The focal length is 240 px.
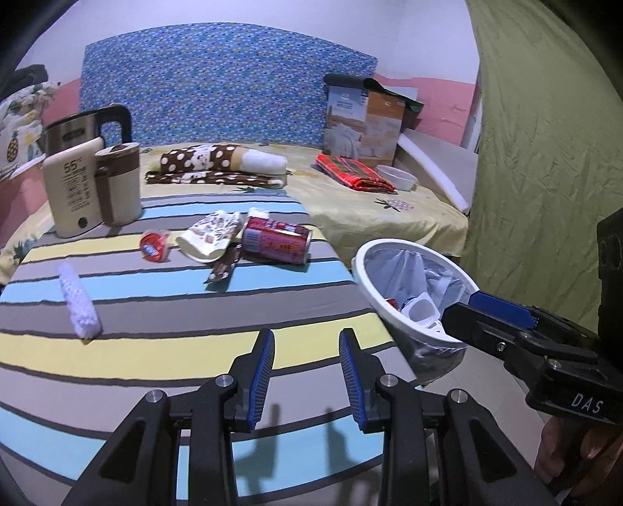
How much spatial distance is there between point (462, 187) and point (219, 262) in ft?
3.832

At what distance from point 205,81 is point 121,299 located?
54.32 inches

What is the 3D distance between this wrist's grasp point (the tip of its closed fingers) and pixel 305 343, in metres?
0.098

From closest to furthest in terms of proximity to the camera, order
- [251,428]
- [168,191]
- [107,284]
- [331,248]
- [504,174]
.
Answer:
[251,428], [107,284], [331,248], [168,191], [504,174]

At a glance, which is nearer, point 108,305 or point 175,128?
point 108,305

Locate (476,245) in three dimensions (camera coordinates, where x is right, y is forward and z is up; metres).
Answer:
(0.767, 0.899, 0.127)

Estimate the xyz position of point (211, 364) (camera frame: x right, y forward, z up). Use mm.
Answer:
(-84, 184, -79)

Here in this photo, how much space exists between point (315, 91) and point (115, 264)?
153.0 cm

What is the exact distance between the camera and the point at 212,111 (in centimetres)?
107.9

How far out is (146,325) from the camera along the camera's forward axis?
195mm

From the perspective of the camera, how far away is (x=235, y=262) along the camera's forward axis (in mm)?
295

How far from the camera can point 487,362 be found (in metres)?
0.856

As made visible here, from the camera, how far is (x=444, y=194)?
1050 millimetres

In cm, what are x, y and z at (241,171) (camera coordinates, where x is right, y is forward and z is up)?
(-22.5, 73.5, 34.3)

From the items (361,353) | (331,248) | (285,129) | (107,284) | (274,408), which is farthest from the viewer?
(285,129)

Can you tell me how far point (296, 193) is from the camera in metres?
0.743

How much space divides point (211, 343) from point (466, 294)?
0.413 m

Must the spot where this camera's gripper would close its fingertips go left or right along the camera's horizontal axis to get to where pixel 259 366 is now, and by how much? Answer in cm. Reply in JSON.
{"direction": "left", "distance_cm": 1.9}

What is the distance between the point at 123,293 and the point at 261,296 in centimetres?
16.8

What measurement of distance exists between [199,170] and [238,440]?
80.2cm

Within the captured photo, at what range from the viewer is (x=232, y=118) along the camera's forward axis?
1.155 m

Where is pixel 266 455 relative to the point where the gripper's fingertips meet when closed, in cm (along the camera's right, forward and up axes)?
(-3.0, 0.2, -9.5)

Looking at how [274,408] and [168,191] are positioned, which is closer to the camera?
[274,408]

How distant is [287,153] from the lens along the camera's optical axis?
1.232 metres

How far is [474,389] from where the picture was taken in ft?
2.415

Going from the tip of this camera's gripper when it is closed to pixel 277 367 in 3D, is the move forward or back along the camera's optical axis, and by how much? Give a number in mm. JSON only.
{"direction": "forward", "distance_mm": 66}
